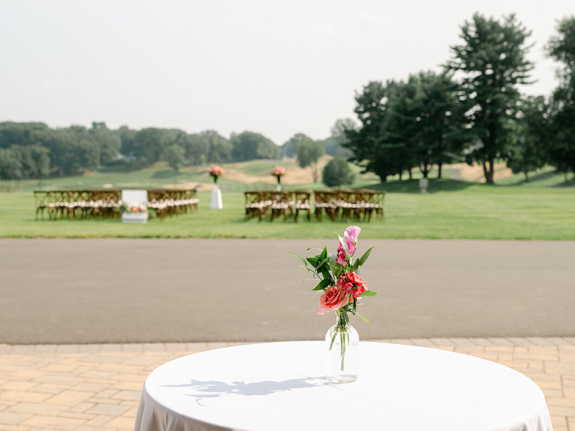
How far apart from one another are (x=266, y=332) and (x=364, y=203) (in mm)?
15738

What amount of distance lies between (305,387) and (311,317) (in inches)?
177

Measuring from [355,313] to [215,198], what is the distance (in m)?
27.5

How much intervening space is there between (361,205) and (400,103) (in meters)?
43.3

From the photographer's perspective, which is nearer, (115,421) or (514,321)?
(115,421)

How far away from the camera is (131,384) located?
4.43 meters

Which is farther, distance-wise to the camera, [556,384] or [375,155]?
[375,155]

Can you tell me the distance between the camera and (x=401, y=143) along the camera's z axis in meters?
61.7

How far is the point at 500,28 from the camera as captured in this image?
5578 centimetres

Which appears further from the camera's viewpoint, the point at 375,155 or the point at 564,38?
the point at 375,155

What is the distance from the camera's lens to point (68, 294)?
8043mm

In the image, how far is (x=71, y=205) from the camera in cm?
2238

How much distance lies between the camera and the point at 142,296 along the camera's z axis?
7.94m

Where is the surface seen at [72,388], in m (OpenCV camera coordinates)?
(-1.48, 1.19, 4.34)

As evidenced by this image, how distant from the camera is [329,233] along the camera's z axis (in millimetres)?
17215

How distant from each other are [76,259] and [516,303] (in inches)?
305

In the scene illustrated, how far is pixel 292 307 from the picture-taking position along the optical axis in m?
7.27

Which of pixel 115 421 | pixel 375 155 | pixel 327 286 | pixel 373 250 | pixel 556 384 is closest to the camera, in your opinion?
pixel 327 286

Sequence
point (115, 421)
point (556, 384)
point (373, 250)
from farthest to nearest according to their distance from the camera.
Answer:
point (373, 250) → point (556, 384) → point (115, 421)

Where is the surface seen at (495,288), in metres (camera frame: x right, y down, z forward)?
(2.83, 1.00, 8.64)

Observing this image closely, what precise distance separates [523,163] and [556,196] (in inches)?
1240

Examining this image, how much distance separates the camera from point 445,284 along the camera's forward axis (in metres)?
8.94

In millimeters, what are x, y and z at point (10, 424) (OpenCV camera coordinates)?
(-1623, 1225, 3689)
